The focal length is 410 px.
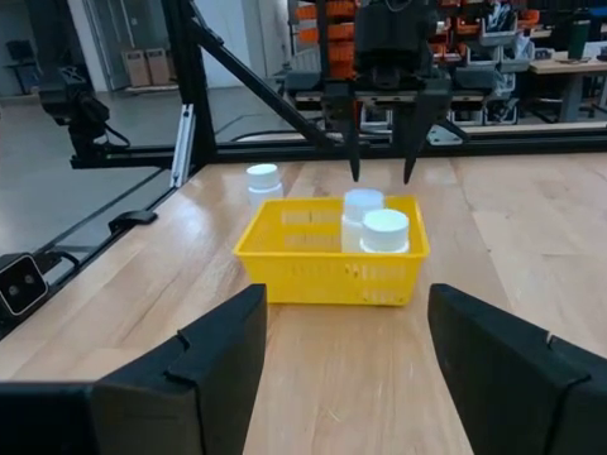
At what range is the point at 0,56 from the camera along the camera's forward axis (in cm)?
453.3

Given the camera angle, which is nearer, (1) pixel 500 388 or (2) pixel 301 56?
(1) pixel 500 388

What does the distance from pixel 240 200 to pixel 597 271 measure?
16.56 inches

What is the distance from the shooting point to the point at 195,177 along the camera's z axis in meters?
0.693

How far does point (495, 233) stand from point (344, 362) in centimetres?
24.2

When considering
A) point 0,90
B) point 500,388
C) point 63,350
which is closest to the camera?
point 500,388

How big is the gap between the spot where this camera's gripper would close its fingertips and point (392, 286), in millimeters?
226

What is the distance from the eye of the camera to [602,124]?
2.295 feet

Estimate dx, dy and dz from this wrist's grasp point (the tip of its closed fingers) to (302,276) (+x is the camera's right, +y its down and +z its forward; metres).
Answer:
(-0.012, 0.020, 0.225)

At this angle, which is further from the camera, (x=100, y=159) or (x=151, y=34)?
(x=151, y=34)

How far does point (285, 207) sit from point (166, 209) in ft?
0.771

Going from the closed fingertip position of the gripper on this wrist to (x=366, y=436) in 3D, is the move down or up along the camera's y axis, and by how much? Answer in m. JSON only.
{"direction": "down", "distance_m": 0.104}

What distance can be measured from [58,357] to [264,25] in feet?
17.732

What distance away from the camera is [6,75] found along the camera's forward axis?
460.9cm

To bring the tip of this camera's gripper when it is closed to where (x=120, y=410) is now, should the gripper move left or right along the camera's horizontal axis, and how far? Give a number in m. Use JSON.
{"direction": "left", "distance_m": 0.029}

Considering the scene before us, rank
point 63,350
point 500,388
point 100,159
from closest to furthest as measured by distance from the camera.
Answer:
point 500,388
point 63,350
point 100,159

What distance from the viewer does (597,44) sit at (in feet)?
6.527

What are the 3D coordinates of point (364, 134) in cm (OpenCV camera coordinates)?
(10.8, -16.3, 72.1)

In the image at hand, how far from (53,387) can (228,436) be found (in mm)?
47

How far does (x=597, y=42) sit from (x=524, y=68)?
18.62 inches

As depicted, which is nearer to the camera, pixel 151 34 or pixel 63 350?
pixel 63 350

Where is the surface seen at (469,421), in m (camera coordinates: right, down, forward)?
(0.034, 0.040, 0.084)

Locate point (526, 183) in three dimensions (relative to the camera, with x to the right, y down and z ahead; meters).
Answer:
(0.298, -0.058, 0.543)

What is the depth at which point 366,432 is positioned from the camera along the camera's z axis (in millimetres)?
240

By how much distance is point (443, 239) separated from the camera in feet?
1.424

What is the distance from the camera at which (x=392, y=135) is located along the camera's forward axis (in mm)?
694

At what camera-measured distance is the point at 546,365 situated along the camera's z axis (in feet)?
0.203
